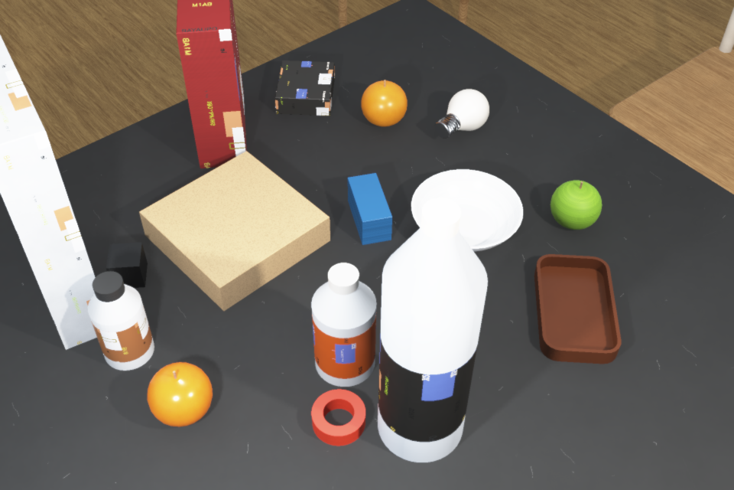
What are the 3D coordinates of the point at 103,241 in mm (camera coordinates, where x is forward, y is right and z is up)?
(1075, -322, 4)

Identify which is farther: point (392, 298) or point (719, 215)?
point (719, 215)

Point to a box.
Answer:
(212, 79)

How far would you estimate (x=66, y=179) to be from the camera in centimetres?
114.9

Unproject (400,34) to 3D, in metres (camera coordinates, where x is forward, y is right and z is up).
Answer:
(1.376, 0.052, 0.328)

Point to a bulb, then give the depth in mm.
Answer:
(463, 113), 1179 mm

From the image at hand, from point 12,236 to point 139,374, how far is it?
277mm

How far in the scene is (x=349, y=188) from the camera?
1100mm

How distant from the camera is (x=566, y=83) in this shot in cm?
270.8

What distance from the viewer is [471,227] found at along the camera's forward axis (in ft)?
3.577

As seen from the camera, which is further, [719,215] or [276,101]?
[276,101]

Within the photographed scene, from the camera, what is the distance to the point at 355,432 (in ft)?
2.892

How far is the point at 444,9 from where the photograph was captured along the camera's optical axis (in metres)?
2.977

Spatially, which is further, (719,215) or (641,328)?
(719,215)

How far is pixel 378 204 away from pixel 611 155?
348 millimetres

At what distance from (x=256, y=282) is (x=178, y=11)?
33.5 cm

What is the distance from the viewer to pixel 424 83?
1293mm

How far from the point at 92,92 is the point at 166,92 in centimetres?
22.4

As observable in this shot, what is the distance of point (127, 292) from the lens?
2.941 feet
